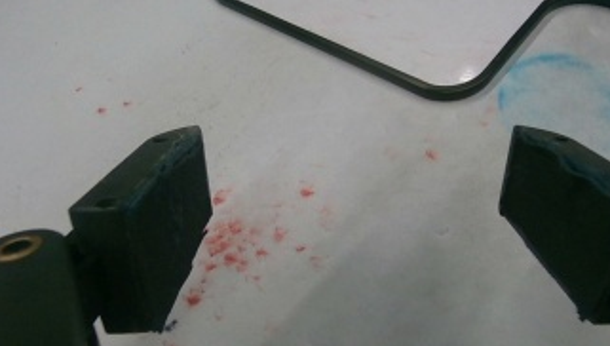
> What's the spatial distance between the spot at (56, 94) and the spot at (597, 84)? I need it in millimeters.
I'd say 239 millimeters.
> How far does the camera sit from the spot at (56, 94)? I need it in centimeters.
I'd estimate 21.1 centimeters.
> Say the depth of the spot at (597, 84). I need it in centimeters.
About 14.4 centimeters.
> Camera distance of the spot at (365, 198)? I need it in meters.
Close to 0.141 meters.
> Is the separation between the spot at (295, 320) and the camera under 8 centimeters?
no
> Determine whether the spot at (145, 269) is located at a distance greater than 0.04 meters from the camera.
yes
